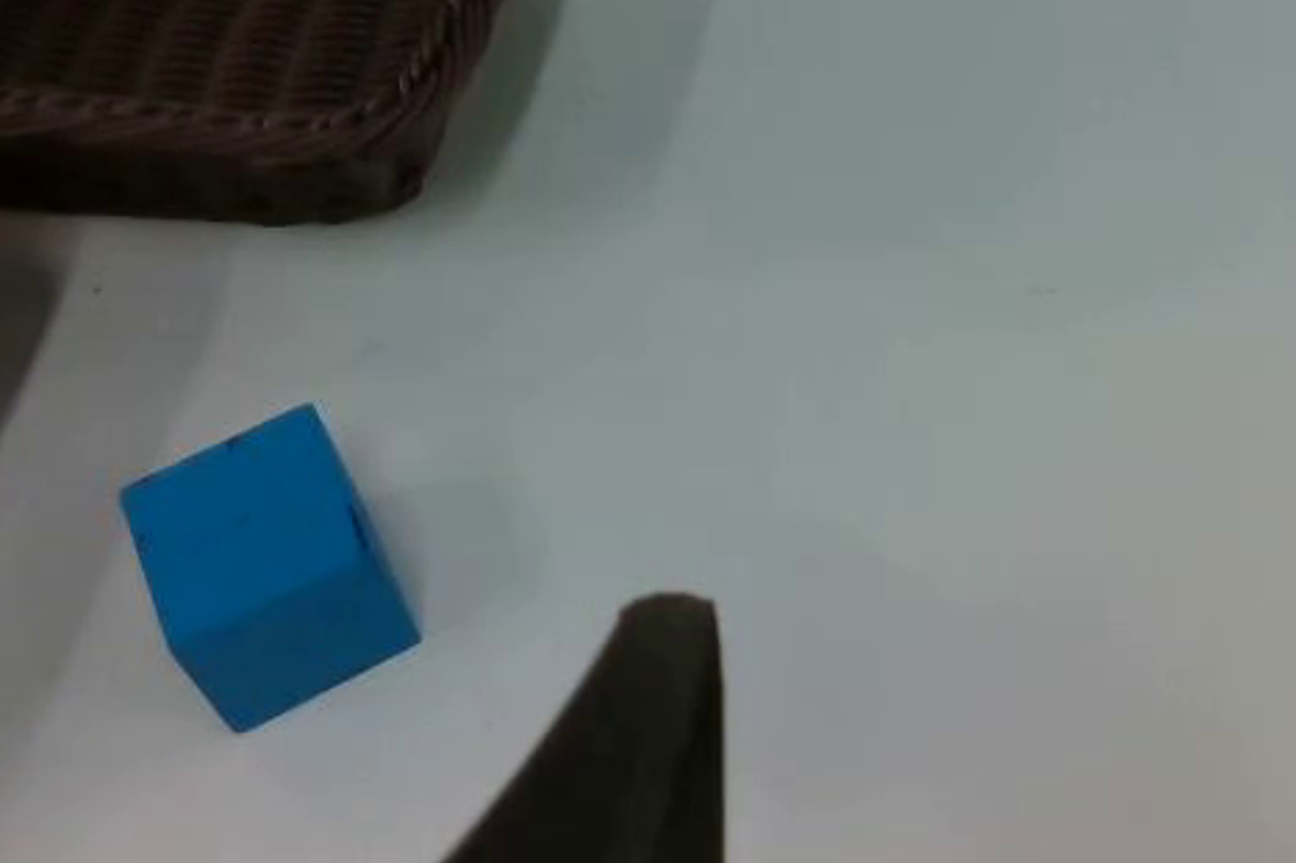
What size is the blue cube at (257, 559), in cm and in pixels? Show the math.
True span: about 6.6 cm
Opposite edges: (206, 448), (319, 692)
Span in pixels = sqrt((319 - 206)^2 + (692 - 448)^2) = 269 px
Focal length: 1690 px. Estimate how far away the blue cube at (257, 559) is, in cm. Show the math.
Distance from the camera = focal length * true span / span in pixels = 1690 * 6.6 / 269 = 41.5 cm
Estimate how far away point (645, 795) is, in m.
0.085
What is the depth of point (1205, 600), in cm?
42.0
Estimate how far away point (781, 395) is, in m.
0.469
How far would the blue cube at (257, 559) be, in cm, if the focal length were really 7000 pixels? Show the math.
Distance from the camera = focal length * true span / span in pixels = 7000 * 6.6 / 269 = 171.7 cm
